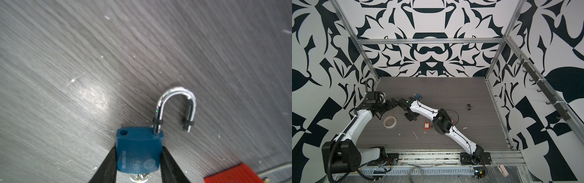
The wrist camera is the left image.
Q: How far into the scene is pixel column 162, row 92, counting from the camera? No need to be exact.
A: About 0.08 m
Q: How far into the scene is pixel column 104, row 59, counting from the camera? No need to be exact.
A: About 0.07 m
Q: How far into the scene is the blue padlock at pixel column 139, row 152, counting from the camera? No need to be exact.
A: About 0.08 m
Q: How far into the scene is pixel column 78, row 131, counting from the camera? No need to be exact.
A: About 0.09 m
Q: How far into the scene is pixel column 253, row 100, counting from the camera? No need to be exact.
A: About 0.08 m
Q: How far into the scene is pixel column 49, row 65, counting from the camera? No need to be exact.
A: About 0.07 m
